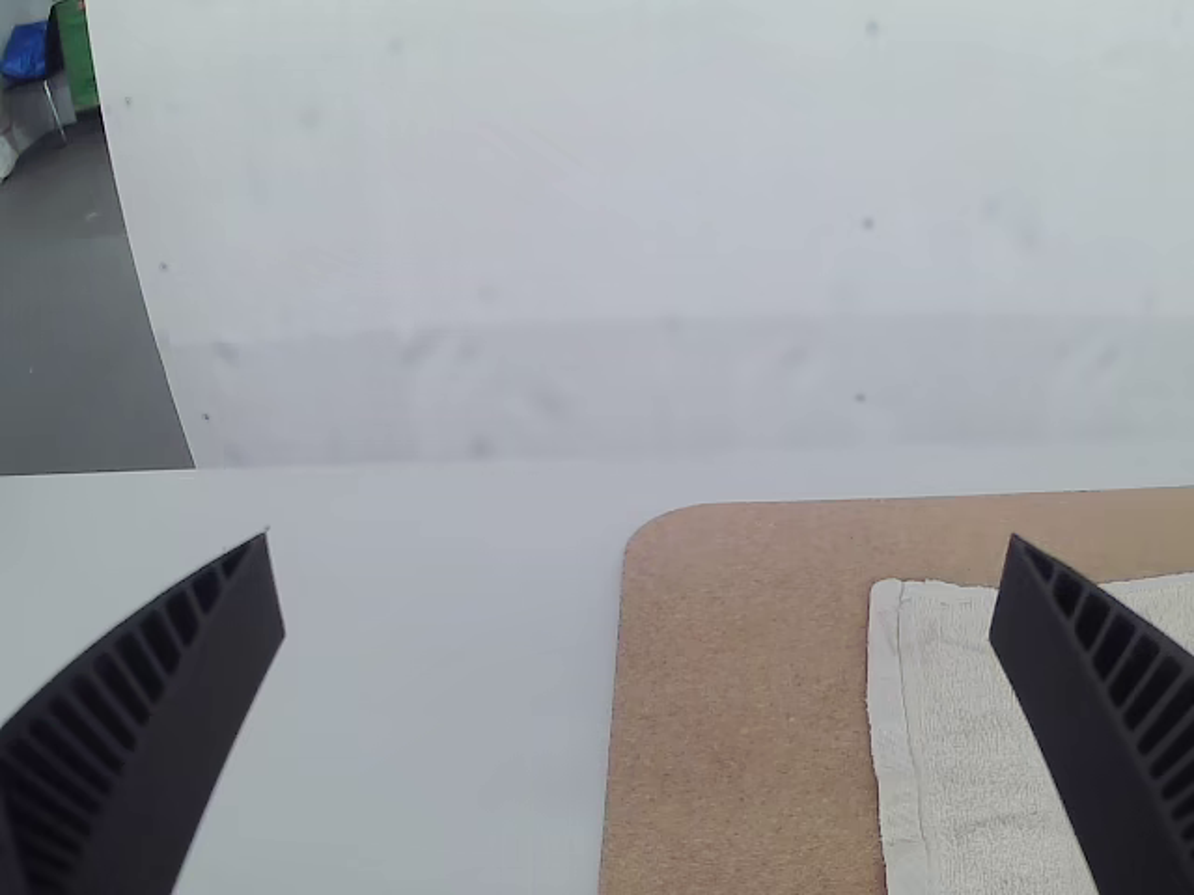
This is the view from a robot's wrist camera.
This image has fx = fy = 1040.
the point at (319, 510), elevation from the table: 0 mm.
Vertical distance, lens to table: 297 mm.
